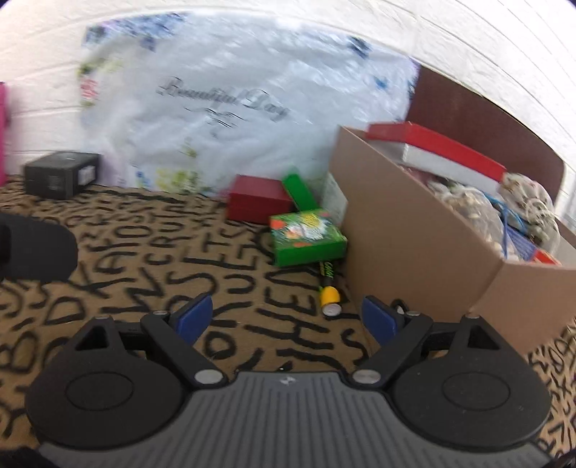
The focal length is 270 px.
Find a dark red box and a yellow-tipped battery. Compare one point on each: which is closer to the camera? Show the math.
Dark red box: pixel (256, 198), depth ~ 29.6 cm
Yellow-tipped battery: pixel (328, 295), depth ~ 20.7 cm
Comparison: 20.7 < 29.6
Answer: yellow-tipped battery
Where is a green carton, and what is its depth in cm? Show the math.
Position in the image: (305, 236)
Edge pixels: (273, 241), (340, 232)
Apparent size = sqrt((340 - 273)**2 + (241 - 232)**2) = 68 px
Actual size ~ 6.3 cm
Distance = focal length * actual size / apparent size = 270 * 6.3 / 68 = 25.0 cm
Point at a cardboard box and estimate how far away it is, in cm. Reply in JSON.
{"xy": [414, 251], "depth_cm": 14.8}
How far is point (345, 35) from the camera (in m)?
0.271
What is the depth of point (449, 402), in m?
0.042
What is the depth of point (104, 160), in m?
0.343
